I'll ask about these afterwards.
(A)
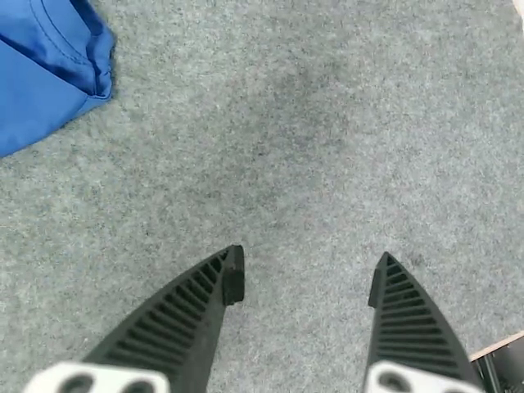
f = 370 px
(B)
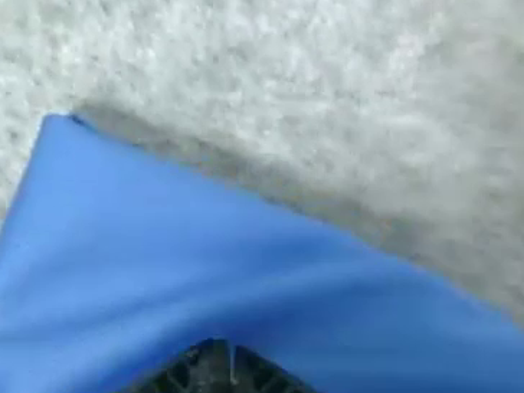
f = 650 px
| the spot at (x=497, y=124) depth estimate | 0.139 meters. |
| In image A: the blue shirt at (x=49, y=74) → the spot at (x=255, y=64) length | 0.157 meters. |
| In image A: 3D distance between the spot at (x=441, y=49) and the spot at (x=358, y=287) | 0.244 meters. |
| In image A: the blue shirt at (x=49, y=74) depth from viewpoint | 0.266 meters. |
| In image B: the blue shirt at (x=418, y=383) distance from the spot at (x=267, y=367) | 0.034 meters. |
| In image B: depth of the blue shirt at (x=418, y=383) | 0.133 meters. |
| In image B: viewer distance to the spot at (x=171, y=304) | 0.129 meters. |
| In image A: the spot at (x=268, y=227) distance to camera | 0.311 meters. |
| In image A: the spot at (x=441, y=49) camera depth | 0.362 meters. |
